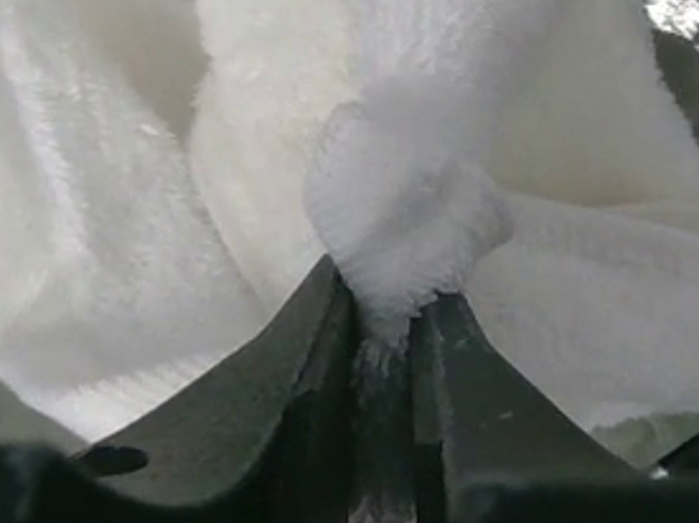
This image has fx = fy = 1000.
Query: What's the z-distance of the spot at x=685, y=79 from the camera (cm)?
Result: 23.6
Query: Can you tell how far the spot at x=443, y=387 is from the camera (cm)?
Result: 9.6
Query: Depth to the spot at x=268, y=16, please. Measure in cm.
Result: 19.0
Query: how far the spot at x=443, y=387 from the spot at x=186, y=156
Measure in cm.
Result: 12.5
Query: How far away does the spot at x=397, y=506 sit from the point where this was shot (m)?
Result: 0.132
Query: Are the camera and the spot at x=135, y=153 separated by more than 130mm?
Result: yes
